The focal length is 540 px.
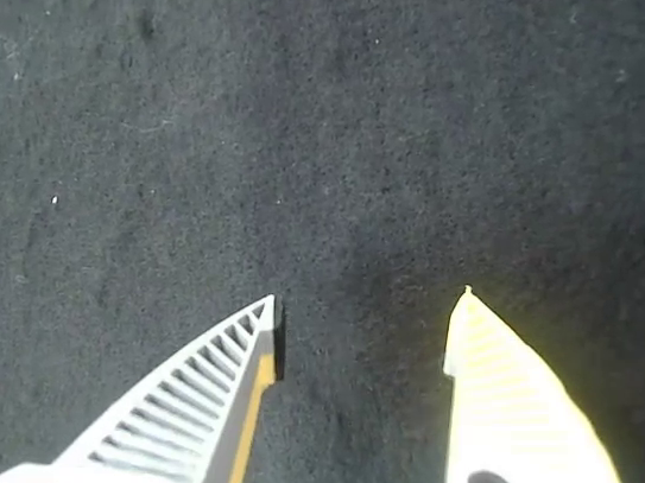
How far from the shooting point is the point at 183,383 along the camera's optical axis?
3.79 inches

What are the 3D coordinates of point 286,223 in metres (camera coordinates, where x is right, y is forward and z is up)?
(-0.010, 0.146, 0.005)

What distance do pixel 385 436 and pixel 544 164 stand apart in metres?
0.076

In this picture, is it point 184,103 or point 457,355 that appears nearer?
point 457,355

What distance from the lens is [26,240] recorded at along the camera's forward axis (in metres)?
0.177

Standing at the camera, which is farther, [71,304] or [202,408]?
[71,304]

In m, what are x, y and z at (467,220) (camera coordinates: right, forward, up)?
(0.035, 0.131, 0.005)

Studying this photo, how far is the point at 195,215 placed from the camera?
0.155 meters

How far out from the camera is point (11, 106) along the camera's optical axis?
0.178 meters

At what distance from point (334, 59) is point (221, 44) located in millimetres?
34

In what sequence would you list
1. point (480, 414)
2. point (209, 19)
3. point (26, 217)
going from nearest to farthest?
1. point (480, 414)
2. point (209, 19)
3. point (26, 217)

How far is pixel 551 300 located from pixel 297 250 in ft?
0.207

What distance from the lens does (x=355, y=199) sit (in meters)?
0.139

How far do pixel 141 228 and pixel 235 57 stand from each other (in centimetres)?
5.7

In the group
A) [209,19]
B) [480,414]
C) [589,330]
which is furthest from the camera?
[209,19]

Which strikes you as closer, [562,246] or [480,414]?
[480,414]

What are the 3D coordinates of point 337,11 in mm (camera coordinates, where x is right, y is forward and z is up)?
(4, 140, 60)

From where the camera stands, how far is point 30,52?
175 millimetres

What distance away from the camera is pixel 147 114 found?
0.160 meters

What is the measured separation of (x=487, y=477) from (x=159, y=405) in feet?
0.175

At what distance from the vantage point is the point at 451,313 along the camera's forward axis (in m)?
0.132

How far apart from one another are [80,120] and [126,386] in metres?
0.084

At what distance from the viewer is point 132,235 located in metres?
0.162
